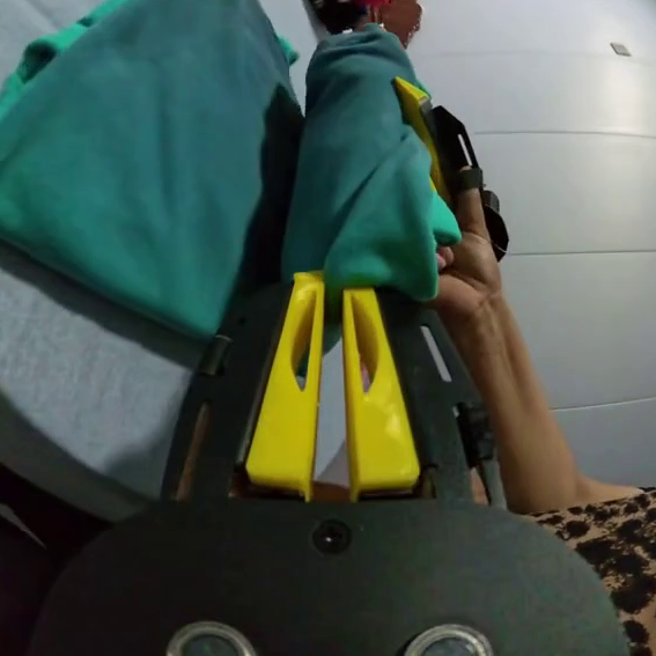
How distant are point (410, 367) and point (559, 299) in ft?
3.85

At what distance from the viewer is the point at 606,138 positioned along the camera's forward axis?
0.91m

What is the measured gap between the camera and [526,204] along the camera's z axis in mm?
1011

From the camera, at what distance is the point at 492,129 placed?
41.80 inches

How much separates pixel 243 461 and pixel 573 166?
58.16 inches

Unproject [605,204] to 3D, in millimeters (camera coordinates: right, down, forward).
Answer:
(1075, -438, 917)

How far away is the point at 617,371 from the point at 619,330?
14.8cm

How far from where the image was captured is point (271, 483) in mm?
66

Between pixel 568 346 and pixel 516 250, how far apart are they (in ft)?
1.26

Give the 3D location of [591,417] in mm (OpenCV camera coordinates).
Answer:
(909, 341, 901)

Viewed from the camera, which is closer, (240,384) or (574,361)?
(240,384)

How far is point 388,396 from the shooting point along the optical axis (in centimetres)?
8.1

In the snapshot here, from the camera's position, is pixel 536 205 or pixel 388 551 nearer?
pixel 388 551

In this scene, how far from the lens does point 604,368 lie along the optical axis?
2.947ft

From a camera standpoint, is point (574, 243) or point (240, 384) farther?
point (574, 243)

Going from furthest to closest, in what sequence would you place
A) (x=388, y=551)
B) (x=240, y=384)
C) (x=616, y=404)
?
1. (x=616, y=404)
2. (x=240, y=384)
3. (x=388, y=551)

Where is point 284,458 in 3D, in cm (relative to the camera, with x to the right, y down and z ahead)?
(-0.9, 2.9, 6.8)

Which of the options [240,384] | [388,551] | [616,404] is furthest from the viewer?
[616,404]

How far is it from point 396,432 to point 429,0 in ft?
7.04

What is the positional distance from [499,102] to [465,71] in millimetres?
237

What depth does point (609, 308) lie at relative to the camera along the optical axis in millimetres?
903

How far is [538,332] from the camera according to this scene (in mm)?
975

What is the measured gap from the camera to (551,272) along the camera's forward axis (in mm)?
974
